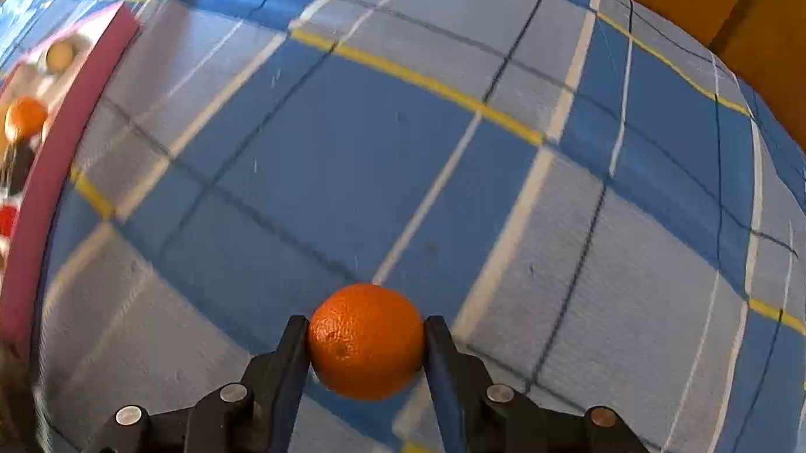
Query: What's the orange at column 368, row 331's width?
Result: 3.5 centimeters
Query: which is deeper the blue checked cloth at column 452, row 121 or the orange at column 368, row 331
Result: the blue checked cloth
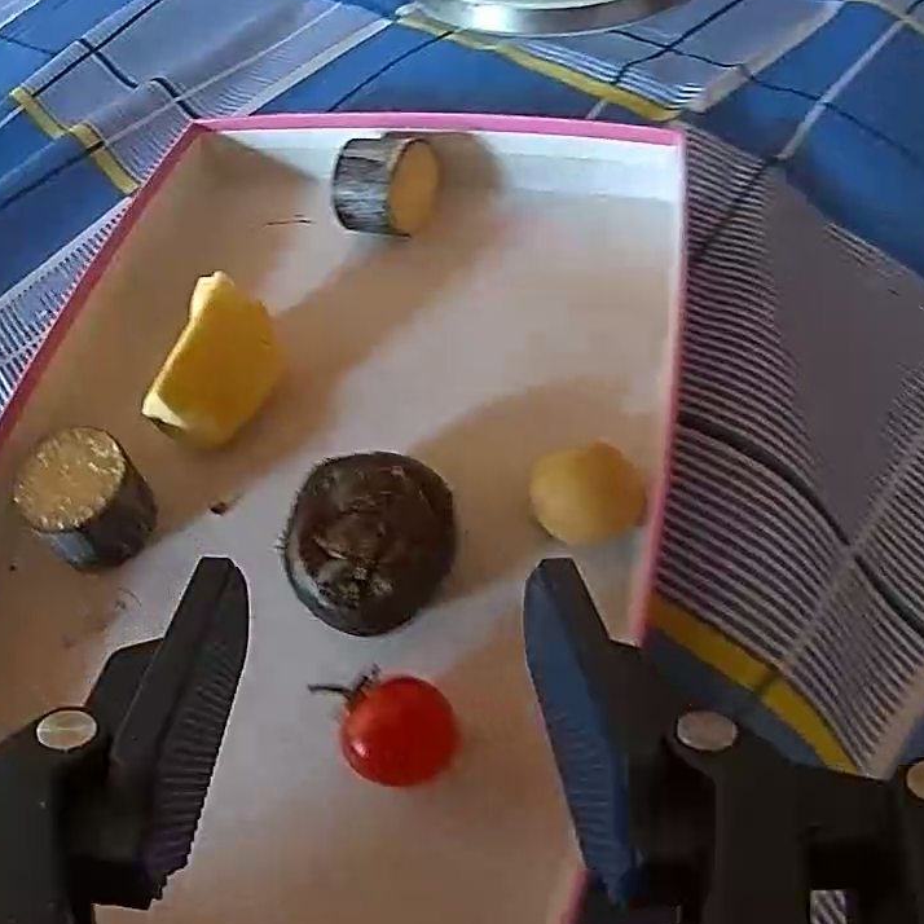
Query: What's the dark wrinkled fruit at column 369, row 545's width?
Result: 4.1 centimeters
